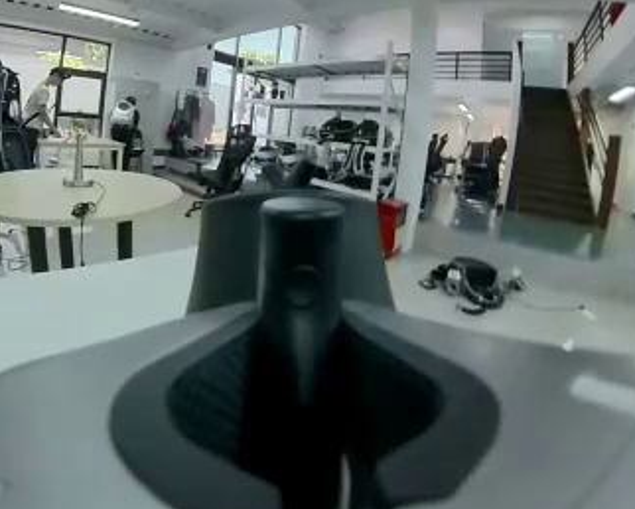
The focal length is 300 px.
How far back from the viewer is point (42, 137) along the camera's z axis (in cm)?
242.0

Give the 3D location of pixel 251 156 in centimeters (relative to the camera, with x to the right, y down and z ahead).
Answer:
(-81.3, -117.2, 345.1)

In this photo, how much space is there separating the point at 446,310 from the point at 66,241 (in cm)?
243.3

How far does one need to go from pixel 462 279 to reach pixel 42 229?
2642mm

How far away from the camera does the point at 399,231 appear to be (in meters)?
2.943

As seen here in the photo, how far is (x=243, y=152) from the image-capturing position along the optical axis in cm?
303.9

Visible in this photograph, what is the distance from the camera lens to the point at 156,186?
1337 millimetres

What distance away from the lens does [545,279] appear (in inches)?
103.96

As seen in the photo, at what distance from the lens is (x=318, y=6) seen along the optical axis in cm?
279.0

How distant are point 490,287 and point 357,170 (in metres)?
1.499

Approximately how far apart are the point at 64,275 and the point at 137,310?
0.653ft

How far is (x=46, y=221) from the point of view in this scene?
735 mm

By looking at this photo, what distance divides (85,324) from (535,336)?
2.364m

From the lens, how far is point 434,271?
2.522 meters

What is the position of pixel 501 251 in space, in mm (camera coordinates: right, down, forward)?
(1838, 59, 2845)

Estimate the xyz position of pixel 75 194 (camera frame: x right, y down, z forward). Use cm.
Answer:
(-99.1, -18.2, 99.5)

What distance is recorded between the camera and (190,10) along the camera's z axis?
3.185m
